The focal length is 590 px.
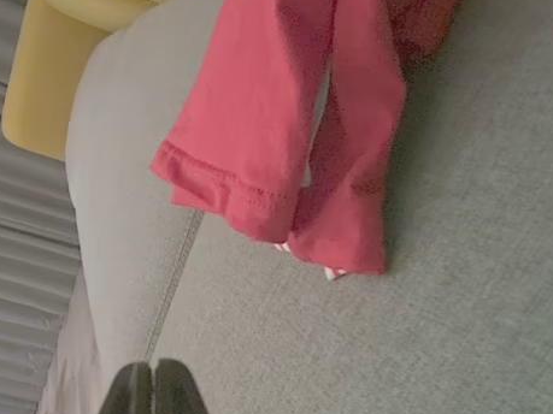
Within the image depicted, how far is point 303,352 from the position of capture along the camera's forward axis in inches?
9.34

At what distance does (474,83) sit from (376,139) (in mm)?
33

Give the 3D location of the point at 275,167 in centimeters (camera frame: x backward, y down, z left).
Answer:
(-21.5, -1.3, 0.1)

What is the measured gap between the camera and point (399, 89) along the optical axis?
0.213 m

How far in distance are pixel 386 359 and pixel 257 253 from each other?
123 millimetres

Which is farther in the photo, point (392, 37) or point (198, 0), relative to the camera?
point (198, 0)

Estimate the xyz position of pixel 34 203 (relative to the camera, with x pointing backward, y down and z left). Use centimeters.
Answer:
(-367.1, -4.9, 153.8)

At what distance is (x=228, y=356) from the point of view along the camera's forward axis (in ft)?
0.962

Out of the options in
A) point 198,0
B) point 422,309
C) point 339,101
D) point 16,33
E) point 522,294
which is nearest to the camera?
point 522,294

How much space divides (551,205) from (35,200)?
12.621ft

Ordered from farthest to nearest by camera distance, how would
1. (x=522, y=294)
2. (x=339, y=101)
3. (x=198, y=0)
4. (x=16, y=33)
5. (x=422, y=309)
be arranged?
(x=16, y=33), (x=198, y=0), (x=339, y=101), (x=422, y=309), (x=522, y=294)

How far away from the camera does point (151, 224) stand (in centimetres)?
66.9

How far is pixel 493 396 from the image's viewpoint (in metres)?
0.162

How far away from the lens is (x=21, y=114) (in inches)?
107.57

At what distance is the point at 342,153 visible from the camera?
0.216 metres

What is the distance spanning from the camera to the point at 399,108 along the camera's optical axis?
212 mm

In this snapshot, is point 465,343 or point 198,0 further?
point 198,0

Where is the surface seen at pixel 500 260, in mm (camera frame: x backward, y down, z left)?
(-177, 16, -60)

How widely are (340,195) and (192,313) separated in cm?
18.4

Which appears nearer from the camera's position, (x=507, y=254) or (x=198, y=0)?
(x=507, y=254)

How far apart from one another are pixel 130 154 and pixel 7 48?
9.900 feet

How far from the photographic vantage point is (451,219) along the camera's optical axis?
0.652ft

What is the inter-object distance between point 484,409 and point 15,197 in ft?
12.663
